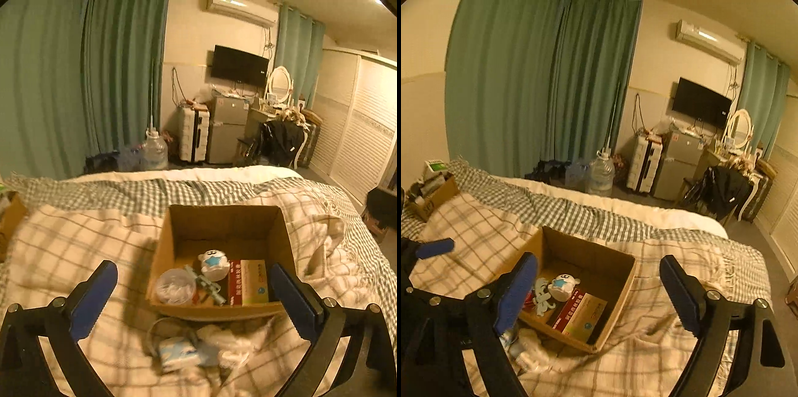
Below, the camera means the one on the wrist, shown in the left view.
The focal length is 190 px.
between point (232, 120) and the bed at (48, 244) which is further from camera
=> Point (232, 120)
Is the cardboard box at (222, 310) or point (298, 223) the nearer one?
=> The cardboard box at (222, 310)
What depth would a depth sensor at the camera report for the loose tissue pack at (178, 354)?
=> 19.7 cm
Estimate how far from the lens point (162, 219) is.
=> 45.2 cm
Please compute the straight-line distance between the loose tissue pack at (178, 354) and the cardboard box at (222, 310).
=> 9.7 cm
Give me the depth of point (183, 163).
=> 207.3 cm
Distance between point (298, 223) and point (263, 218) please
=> 11.9 cm
